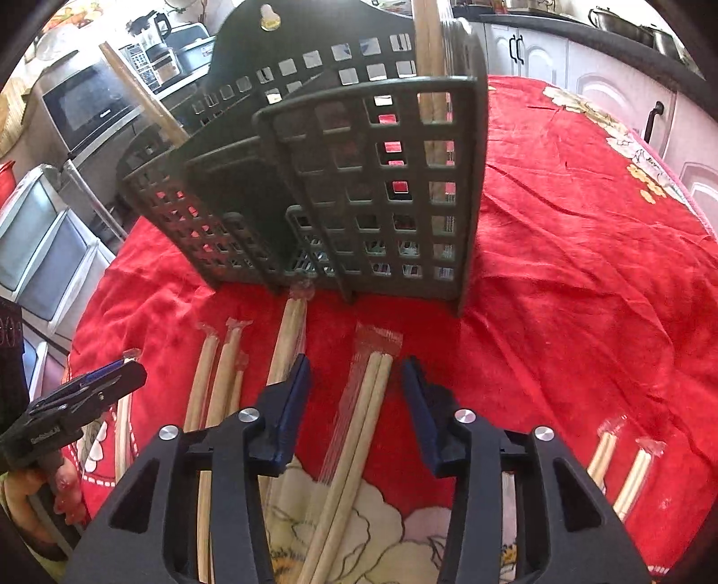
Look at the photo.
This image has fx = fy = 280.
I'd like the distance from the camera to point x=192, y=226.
roughly 0.127m

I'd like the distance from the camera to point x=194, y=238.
roughly 0.136m

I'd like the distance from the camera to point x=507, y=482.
roughly 0.080m

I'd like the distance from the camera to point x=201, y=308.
roughly 0.171m

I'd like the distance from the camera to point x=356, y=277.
roughly 0.133m

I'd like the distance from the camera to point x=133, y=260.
roughly 0.236m

